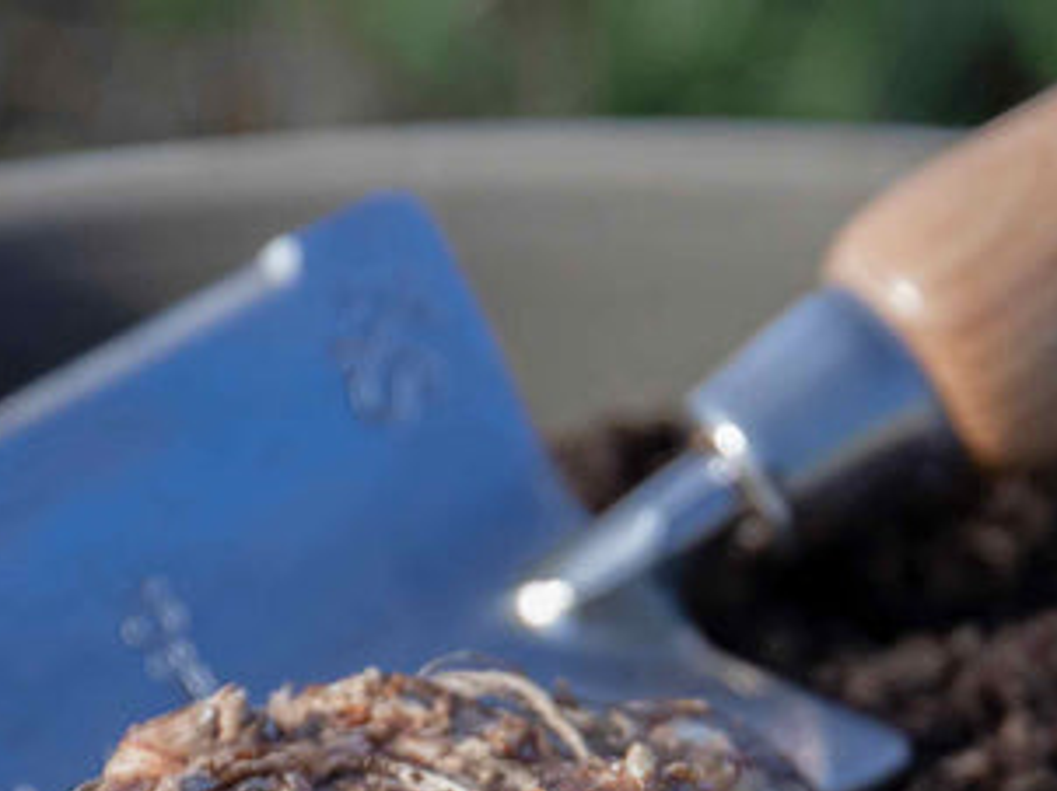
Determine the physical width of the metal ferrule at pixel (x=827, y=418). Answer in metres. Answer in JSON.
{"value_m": 0.029}
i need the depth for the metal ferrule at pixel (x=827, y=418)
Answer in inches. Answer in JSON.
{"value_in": 15.1}
